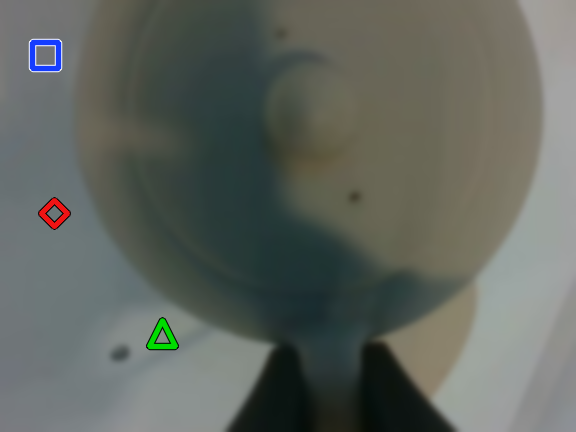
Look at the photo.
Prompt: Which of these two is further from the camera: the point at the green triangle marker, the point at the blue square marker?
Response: point at the green triangle marker

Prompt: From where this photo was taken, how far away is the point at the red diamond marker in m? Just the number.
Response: 0.171

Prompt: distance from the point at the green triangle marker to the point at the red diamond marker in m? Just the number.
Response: 0.066

